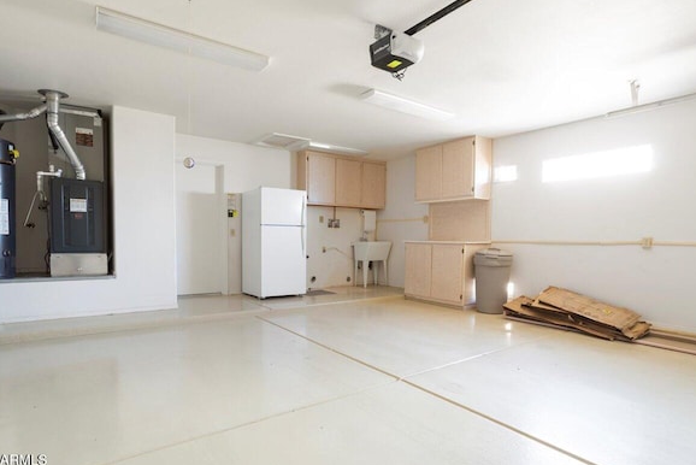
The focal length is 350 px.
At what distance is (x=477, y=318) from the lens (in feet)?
15.3

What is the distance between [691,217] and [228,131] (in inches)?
230

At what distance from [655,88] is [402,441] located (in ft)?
13.6

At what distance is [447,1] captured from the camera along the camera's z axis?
7.53ft

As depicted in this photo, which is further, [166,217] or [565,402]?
[166,217]

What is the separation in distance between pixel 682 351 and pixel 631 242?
1250mm

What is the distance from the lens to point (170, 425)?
1946mm

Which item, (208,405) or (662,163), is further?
(662,163)

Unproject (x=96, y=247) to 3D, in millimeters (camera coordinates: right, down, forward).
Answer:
(-3067, 181, 4278)

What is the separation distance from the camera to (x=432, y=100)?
3.98 meters

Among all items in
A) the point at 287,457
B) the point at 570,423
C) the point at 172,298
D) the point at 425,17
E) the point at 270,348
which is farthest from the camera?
the point at 172,298

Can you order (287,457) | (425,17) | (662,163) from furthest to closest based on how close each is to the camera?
(662,163) → (425,17) → (287,457)

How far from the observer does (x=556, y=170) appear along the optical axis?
4777 millimetres

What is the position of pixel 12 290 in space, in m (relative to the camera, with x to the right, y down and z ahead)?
(-3.59, 0.62, 3.75)

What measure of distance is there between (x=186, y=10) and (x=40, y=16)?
41.3 inches

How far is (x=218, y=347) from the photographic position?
130 inches

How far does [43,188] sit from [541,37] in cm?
563

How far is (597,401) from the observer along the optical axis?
231 cm

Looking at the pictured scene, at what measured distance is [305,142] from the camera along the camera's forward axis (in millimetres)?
5786

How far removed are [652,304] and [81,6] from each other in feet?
19.4

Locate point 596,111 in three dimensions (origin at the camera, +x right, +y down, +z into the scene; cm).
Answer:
(298, -145, 419)

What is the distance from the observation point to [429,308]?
525cm

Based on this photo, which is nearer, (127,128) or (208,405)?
(208,405)
